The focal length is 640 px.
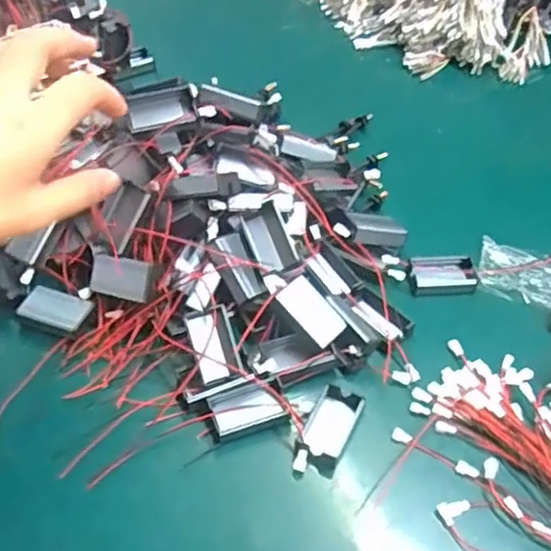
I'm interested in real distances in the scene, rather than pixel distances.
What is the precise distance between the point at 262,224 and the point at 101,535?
0.786 feet

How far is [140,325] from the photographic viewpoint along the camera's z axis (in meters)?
0.469

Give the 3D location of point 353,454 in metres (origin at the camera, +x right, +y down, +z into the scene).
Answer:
(0.052, 0.119, 0.419)

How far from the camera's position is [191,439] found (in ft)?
1.399

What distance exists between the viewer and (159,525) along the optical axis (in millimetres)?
388

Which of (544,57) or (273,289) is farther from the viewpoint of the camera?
(544,57)

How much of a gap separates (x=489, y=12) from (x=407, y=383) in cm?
45.6

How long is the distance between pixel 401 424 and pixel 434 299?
0.393ft

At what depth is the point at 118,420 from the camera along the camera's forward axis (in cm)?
43.0

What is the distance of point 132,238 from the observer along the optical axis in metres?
0.464

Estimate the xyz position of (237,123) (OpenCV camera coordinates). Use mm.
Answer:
(-29, -116, 493)

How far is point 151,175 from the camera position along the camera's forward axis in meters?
0.502

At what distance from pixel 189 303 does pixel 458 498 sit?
22.5 cm

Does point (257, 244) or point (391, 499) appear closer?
point (391, 499)

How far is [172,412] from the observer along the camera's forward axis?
0.432 meters

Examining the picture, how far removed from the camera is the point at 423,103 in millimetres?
751

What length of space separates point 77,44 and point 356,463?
0.306 metres

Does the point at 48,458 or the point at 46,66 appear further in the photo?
the point at 48,458

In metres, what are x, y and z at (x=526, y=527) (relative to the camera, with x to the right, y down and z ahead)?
(0.155, 0.155, 0.383)

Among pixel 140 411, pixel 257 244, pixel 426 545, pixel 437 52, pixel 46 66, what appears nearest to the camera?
pixel 46 66

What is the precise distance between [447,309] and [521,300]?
6.1 cm

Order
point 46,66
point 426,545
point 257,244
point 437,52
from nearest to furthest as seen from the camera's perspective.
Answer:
point 46,66
point 426,545
point 257,244
point 437,52

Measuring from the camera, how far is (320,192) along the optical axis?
53.0cm
